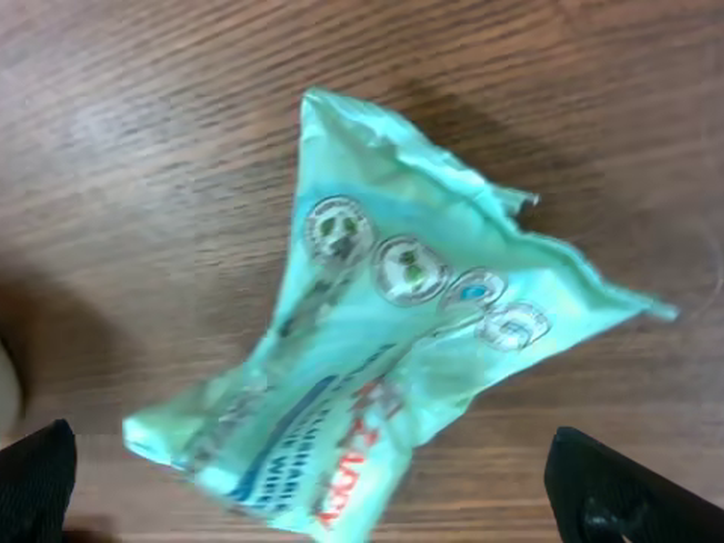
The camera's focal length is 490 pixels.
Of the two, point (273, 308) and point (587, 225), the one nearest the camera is point (587, 225).
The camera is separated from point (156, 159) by 6 inches.
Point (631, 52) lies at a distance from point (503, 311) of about 3 inches.
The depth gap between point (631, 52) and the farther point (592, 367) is 1 inch.
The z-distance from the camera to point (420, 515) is 6 inches.
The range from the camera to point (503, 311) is 4 inches.
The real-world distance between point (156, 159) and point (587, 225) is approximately 5 inches.
